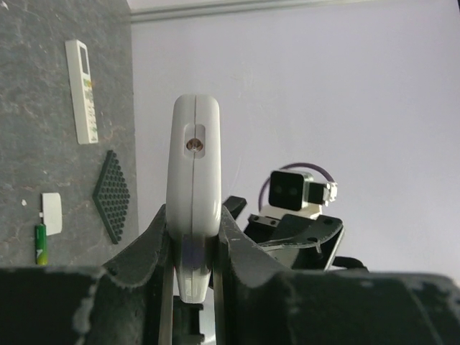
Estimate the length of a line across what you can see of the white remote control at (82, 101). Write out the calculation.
Real size ≈ 15.0 cm
Opposite edges: (75, 39), (88, 143)
Size in pixels = √((88 − 75)² + (143 − 39)²) = 105 px
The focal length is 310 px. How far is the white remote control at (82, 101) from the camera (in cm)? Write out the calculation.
Depth = focal length × real size / size in pixels = 310 × 15.0 / 105 = 44.3 cm
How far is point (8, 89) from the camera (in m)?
0.310
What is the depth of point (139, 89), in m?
0.887
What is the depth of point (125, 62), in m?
0.758
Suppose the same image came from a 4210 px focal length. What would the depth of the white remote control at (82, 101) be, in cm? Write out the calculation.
Depth = focal length × real size / size in pixels = 4210 × 15.0 / 105 = 601.4 cm
